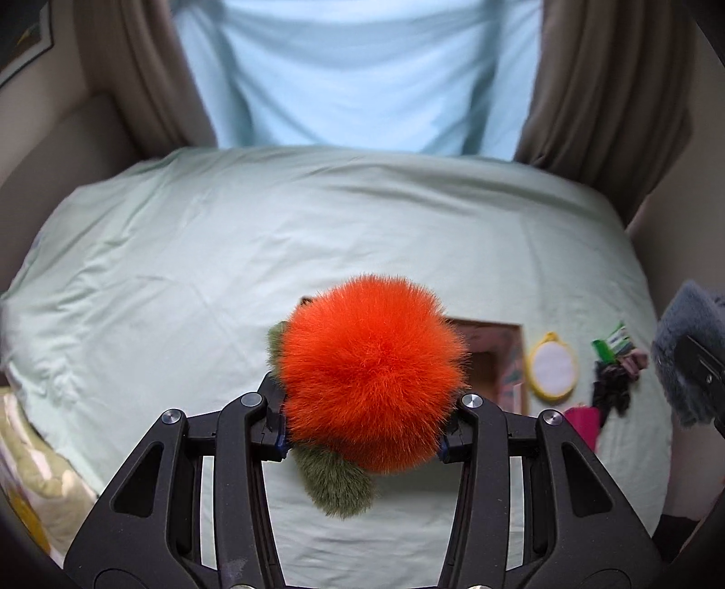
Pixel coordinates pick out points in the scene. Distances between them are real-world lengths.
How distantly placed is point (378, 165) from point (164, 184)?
26.99 inches

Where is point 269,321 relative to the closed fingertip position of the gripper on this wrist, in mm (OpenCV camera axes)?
(-152, 30, 312)

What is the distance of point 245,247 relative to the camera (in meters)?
0.54

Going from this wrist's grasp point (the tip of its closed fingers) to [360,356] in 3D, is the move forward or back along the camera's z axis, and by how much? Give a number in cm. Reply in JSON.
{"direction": "back", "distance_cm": 5.3}

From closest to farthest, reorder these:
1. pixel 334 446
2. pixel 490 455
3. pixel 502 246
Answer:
pixel 490 455 < pixel 334 446 < pixel 502 246

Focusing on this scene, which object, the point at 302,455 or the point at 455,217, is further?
the point at 455,217

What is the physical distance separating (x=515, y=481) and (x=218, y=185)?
926 millimetres

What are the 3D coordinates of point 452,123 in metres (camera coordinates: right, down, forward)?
(0.301, -0.525, 0.776)

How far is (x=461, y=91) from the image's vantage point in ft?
2.22

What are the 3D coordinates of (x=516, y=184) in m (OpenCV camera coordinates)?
(0.382, -0.242, 0.582)

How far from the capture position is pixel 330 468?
0.07 metres

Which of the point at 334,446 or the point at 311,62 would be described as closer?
the point at 334,446

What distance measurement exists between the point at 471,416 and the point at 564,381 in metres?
0.43

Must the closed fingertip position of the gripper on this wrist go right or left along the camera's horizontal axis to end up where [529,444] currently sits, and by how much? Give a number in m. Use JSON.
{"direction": "right", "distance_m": 0.049}

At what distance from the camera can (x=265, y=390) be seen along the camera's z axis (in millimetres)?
85

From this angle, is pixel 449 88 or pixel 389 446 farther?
pixel 449 88

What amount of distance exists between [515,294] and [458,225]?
0.19 metres

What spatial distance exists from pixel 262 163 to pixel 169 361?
576mm

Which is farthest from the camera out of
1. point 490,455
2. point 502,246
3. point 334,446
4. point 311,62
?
point 311,62

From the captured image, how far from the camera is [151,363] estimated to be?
0.39 meters

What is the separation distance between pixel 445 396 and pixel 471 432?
1.4 centimetres

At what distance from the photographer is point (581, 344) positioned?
0.39 m

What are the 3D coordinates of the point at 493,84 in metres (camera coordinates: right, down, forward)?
(0.408, -0.614, 0.630)

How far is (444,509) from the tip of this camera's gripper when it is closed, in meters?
0.34

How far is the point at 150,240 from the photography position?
0.57 metres

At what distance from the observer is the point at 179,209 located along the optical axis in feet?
2.08

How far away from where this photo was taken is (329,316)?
0.296 ft
